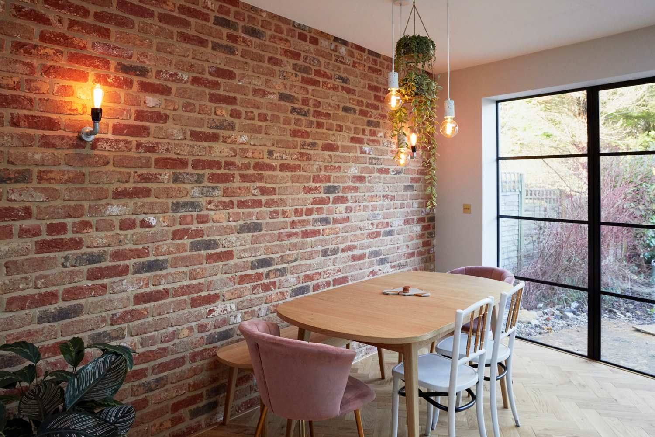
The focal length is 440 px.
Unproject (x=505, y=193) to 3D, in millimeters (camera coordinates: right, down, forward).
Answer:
(1781, -247, 4410)

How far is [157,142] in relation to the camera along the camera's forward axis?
2438 mm

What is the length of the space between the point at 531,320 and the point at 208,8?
3813 millimetres

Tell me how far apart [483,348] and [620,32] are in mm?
2724

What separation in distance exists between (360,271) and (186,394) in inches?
68.5

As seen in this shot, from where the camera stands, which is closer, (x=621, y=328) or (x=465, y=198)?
(x=621, y=328)

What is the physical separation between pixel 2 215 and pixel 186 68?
1217 millimetres

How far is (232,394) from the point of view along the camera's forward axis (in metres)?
2.71

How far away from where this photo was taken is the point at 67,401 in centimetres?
168

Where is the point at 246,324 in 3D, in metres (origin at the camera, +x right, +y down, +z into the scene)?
(-0.39, 0.51, 2.12)

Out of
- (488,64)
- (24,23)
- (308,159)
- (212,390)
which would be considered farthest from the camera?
(488,64)

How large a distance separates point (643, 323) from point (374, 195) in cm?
237

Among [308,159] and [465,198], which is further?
[465,198]

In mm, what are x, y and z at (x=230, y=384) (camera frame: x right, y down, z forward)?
(-587, 1009, 2676)

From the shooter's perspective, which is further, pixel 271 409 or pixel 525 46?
pixel 525 46

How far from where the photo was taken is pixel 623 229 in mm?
3590

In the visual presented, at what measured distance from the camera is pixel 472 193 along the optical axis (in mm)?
4379

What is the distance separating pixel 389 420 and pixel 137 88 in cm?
247

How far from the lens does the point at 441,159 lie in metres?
4.61

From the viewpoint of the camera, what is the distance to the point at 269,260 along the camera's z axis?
3.04 meters

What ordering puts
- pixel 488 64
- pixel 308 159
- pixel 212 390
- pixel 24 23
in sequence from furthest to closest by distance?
1. pixel 488 64
2. pixel 308 159
3. pixel 212 390
4. pixel 24 23

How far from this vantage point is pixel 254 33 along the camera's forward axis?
2.90 metres

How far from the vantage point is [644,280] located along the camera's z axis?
3463 millimetres
